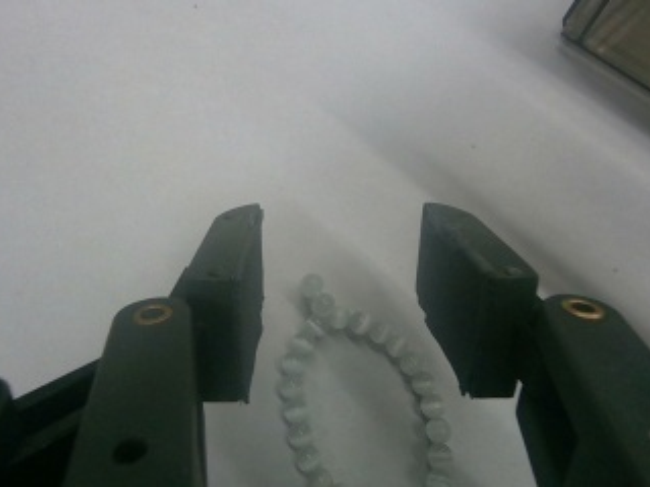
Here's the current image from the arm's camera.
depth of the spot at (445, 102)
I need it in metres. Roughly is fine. 0.15 metres or so.
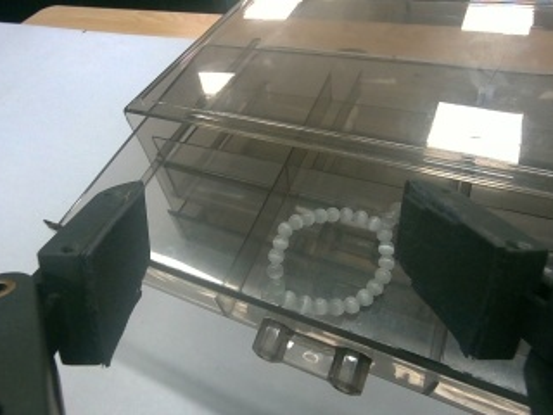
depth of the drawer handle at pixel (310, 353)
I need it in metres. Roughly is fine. 0.12 metres or so.
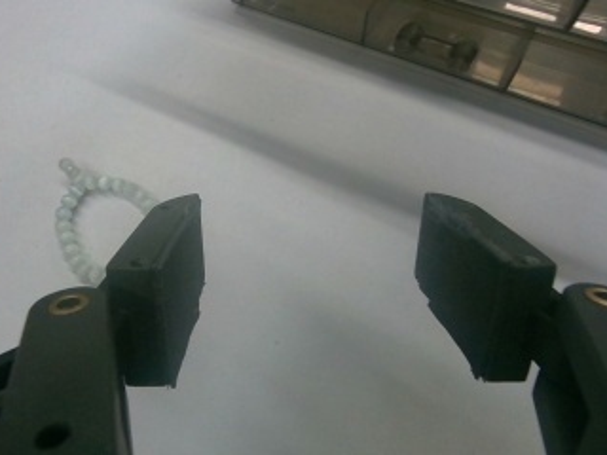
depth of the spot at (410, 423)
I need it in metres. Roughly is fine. 0.13 metres or so.
